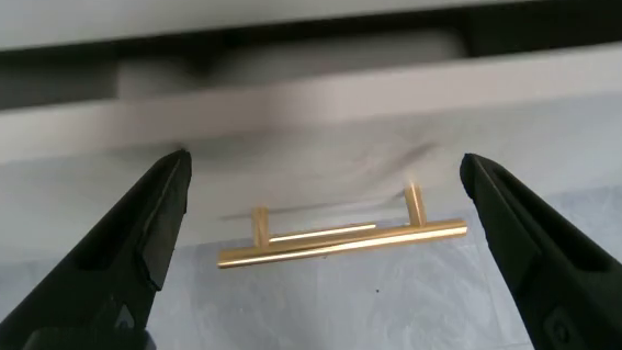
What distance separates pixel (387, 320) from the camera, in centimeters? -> 65.6 centimeters
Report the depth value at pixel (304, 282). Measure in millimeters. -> 660 millimeters
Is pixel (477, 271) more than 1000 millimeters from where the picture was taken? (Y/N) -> N
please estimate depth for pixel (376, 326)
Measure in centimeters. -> 65.3 centimeters
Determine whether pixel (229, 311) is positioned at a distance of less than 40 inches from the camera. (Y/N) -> Y
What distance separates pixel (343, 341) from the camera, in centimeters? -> 64.7 centimeters
